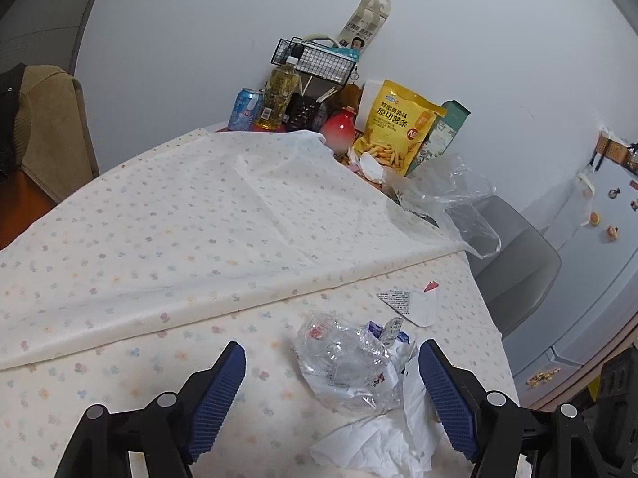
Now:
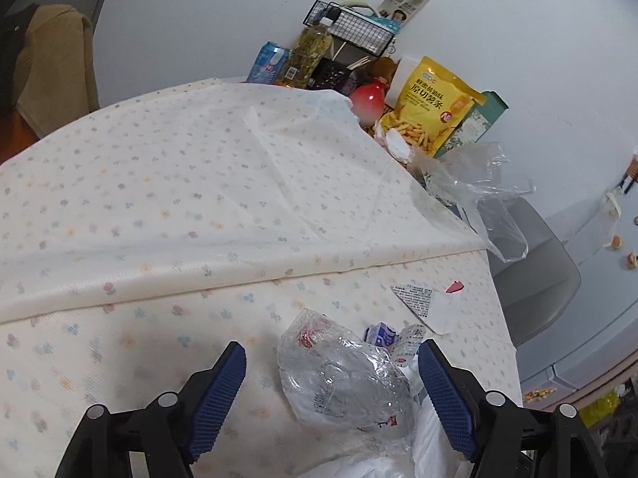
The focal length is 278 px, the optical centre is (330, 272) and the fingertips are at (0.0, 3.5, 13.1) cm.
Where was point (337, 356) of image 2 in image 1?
[337, 337]
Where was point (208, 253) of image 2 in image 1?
[234, 284]
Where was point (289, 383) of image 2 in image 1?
[306, 368]
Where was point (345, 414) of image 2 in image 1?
[350, 381]
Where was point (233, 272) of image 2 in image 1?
[255, 297]
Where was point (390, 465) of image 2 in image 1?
[390, 424]
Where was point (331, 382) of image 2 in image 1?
[336, 358]
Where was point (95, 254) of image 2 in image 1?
[140, 295]
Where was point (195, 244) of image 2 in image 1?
[222, 278]
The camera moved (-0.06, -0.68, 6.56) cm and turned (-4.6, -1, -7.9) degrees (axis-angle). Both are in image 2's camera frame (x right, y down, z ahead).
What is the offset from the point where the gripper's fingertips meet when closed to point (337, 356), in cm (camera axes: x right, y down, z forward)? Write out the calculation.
Match in image 1: (337, 337)
Lens distortion: small
Corrected for the turn = (337, 337) rotated by (4.6, 1, 7.9) degrees = (334, 315)
Shift in y = 315 - 356 = -41 px
Pixels from centre = 315 - 272 = 43 px
Depth = (focal length × move down - pixels from centre × move ahead) / shift = (278 × (-0.68) - 43 × 6.56) / (-41) = (-189.04 - 282.08) / (-41) = -471.12 / (-41) = 11.5 cm
Right of the camera = (x - centre x) × depth / focal length = (337 - 330) × 11.5 / 278 = 0.3 cm
Down from the camera = (y - centre y) × depth / focal length = (356 - 272) × 11.5 / 278 = 3.5 cm
Offset = (right, down, depth) - fingertips = (0.3, 3.5, 11.5) - (0.0, 3.5, 13.1) = (0.3, 0.0, -1.6) cm
Between the fingers? yes
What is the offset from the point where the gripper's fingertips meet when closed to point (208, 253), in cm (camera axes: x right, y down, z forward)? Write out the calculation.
Match in image 1: (234, 284)
Lens distortion: too large to triangulate
Estimated depth ≈ 16.9 cm
Right of the camera ≈ -8.0 cm
Down from the camera ≈ -1.3 cm
Offset = (right, down, depth) - fingertips = (-8.0, -1.3, 16.9) - (0.0, 3.5, 13.1) = (-8.0, -4.8, 3.8) cm
Between the fingers? no
